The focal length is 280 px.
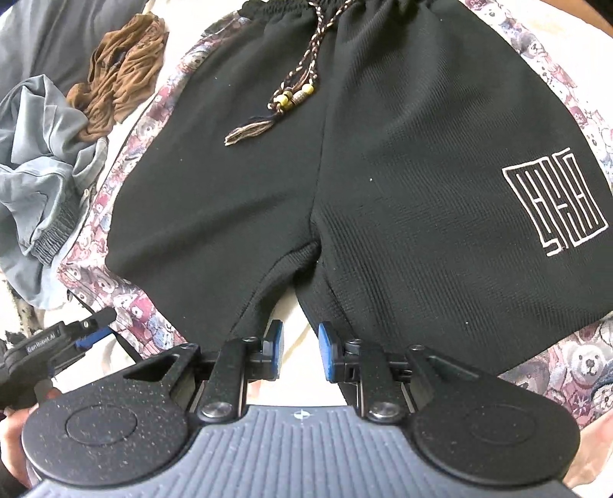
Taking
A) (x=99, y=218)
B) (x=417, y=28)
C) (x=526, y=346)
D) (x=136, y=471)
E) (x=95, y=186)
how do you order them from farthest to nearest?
(x=95, y=186) → (x=99, y=218) → (x=417, y=28) → (x=526, y=346) → (x=136, y=471)

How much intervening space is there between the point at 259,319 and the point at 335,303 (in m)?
0.056

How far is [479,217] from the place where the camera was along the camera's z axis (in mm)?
164

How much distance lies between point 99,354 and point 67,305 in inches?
4.62

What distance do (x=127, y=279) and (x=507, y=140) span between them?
1.291ft

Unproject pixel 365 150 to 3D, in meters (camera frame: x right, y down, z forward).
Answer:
(0.046, -0.081, 0.197)

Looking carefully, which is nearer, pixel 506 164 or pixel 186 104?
pixel 506 164

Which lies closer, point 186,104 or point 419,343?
point 419,343

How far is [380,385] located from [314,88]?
25.1 centimetres

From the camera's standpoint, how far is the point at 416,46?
192 millimetres

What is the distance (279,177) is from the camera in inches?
8.84

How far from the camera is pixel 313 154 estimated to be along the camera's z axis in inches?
8.52

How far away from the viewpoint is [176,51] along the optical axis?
0.369 metres

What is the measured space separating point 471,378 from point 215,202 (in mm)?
236

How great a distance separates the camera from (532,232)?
0.147 m

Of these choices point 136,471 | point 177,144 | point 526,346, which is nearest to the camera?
point 136,471

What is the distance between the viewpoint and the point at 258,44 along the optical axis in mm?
274

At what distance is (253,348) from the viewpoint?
0.100m

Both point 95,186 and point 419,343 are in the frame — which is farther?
point 95,186

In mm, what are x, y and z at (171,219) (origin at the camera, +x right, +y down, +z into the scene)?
(-134, -41, 266)

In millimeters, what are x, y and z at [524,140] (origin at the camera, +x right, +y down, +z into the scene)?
(174, -94, 158)

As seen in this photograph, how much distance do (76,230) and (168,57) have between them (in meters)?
0.340

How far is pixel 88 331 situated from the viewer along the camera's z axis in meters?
0.239
